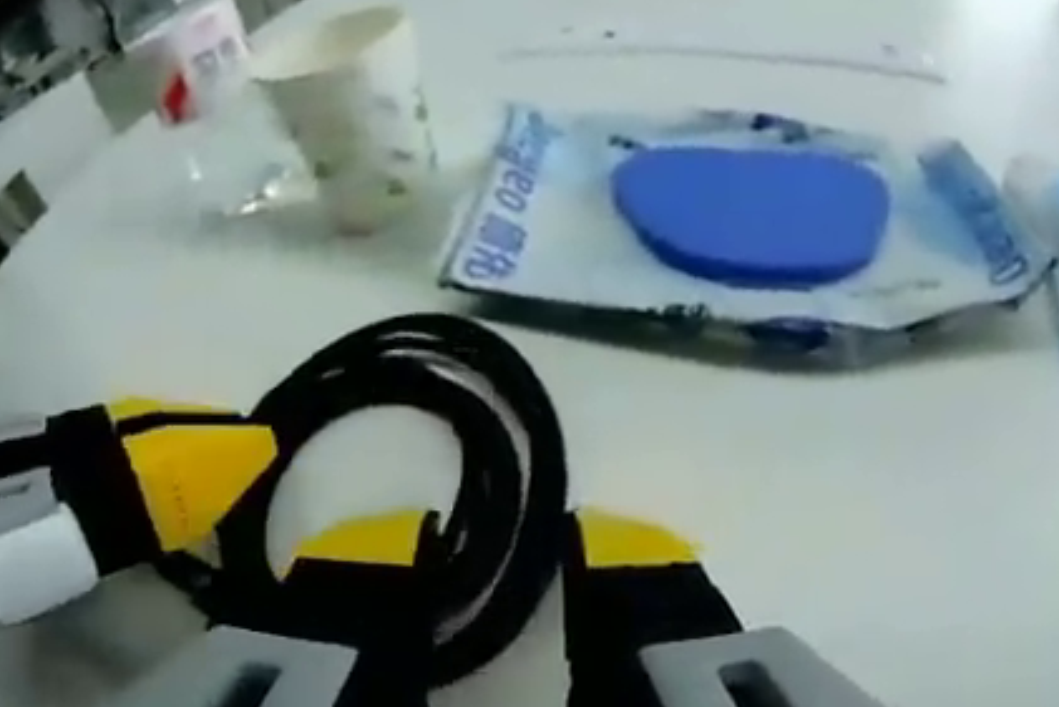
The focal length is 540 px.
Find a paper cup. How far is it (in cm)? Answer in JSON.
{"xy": [338, 81], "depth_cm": 16.9}
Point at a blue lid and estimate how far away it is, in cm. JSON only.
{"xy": [781, 220], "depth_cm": 16.1}
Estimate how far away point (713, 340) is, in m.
0.15
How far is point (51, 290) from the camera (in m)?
0.28
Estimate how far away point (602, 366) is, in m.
0.15
